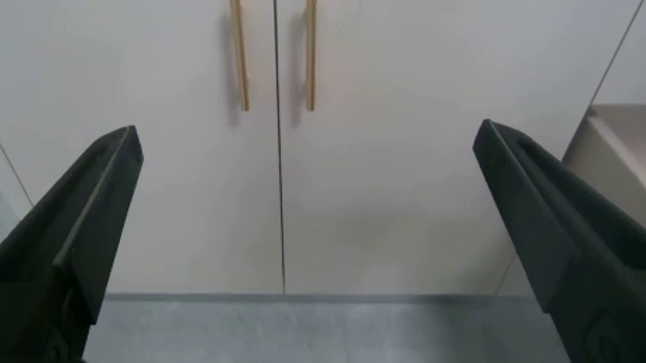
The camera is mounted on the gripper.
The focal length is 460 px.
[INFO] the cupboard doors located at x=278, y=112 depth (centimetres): 56.5
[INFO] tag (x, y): Not in view.
